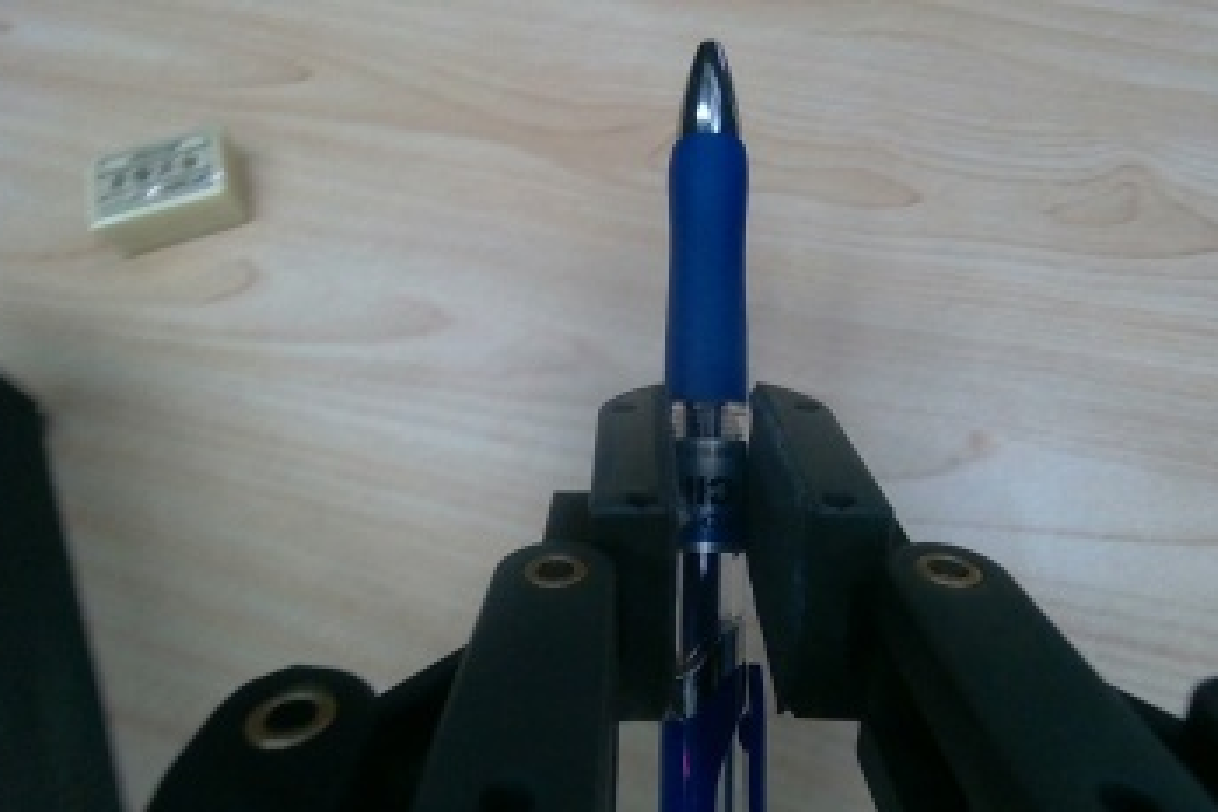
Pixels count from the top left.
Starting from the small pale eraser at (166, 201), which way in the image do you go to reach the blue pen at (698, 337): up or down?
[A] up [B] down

B

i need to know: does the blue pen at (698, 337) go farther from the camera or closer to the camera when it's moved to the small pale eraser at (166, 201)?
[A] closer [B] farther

B

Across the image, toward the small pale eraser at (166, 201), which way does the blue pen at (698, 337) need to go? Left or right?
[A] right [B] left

B

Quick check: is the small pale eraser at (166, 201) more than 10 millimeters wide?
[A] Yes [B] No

A

